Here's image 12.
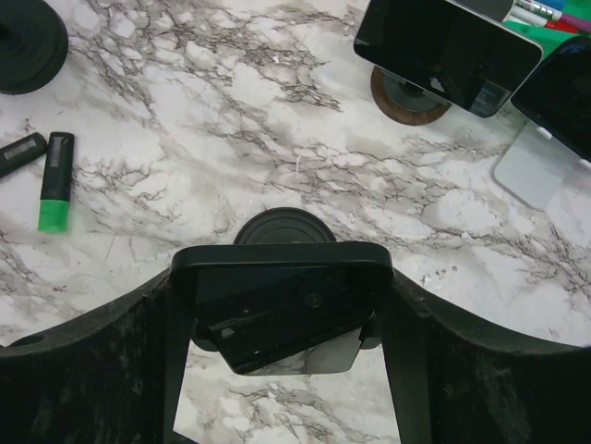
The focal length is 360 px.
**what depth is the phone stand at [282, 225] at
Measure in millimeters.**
376 mm

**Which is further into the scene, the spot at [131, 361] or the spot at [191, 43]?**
The spot at [191, 43]

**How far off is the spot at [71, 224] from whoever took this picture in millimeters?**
379 mm

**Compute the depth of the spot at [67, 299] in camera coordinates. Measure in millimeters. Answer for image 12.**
373 mm

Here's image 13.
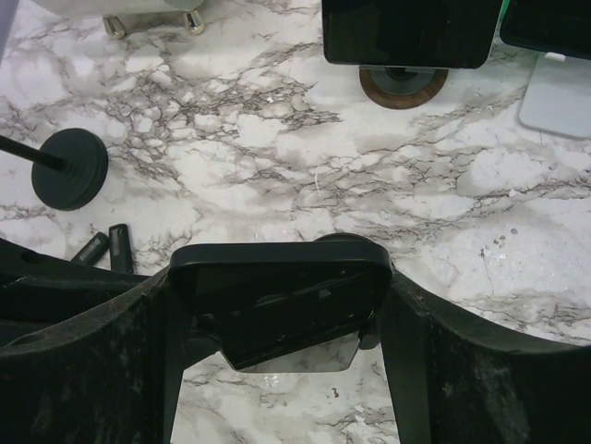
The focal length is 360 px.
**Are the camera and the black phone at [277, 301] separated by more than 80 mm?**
Yes

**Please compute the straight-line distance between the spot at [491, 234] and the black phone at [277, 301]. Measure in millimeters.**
292 mm

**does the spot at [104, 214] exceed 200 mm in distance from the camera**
Yes

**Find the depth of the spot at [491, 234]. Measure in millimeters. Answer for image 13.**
345 mm

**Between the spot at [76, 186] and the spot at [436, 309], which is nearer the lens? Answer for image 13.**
The spot at [436, 309]

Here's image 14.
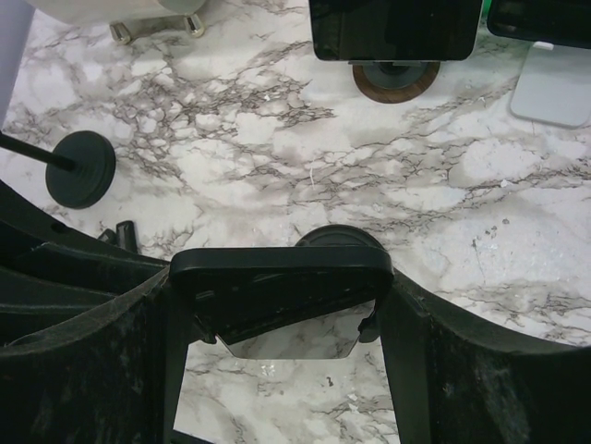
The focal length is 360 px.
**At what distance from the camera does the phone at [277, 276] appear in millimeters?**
112 mm

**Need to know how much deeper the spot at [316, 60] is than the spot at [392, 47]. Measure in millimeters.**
101 mm

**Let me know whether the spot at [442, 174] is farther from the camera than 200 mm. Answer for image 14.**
Yes

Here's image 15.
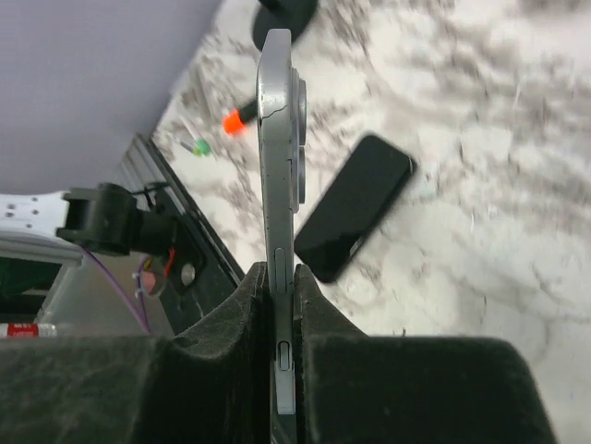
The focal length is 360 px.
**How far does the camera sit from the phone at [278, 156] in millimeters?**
86 mm

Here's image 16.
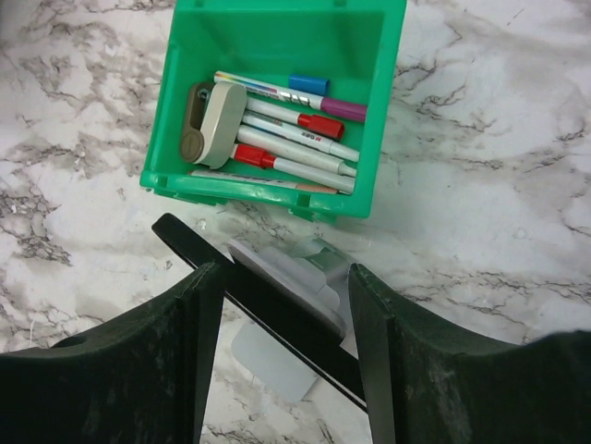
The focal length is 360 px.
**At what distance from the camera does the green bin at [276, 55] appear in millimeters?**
259 mm

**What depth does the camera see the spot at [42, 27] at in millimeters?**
360 mm

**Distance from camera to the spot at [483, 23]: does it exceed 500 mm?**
No

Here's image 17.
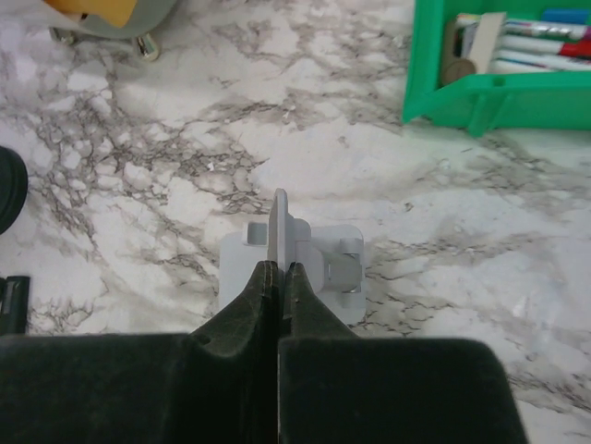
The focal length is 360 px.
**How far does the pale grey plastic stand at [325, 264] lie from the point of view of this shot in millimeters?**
207 mm

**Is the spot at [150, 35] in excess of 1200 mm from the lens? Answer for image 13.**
No

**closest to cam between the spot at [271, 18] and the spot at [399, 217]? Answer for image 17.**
The spot at [399, 217]

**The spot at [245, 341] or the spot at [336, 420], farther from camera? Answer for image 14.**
The spot at [336, 420]

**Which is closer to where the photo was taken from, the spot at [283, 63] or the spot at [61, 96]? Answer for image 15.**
The spot at [283, 63]

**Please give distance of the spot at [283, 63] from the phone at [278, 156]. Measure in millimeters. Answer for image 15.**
22 mm

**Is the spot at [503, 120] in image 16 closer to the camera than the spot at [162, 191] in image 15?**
Yes

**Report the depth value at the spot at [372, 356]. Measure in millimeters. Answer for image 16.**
99 mm

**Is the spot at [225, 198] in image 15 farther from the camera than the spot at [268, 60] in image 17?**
Yes

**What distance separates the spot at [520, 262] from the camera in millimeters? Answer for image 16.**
233 mm

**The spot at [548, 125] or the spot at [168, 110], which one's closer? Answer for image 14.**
The spot at [548, 125]

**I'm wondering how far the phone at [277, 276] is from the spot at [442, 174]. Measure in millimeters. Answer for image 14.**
304 mm

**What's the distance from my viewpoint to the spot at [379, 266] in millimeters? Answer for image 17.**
291 mm

